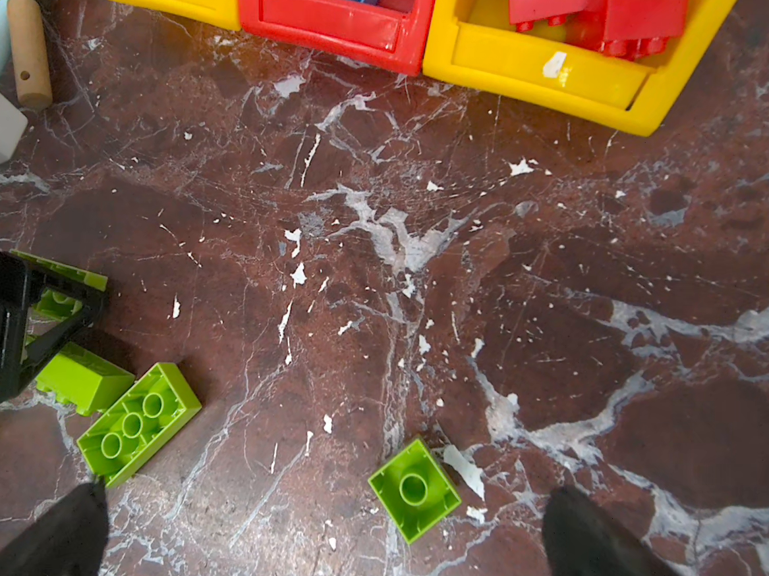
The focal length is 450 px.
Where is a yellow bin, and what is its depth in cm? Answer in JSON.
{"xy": [619, 93], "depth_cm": 21.7}
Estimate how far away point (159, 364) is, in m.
0.257
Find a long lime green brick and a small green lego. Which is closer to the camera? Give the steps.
Long lime green brick: at (157, 405), depth ≈ 26.0 cm
Small green lego: at (412, 485), depth ≈ 21.8 cm
Depths: 21.8 < 26.0
Closer to the camera: small green lego
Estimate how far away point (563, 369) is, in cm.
22.9
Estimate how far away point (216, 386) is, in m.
0.269
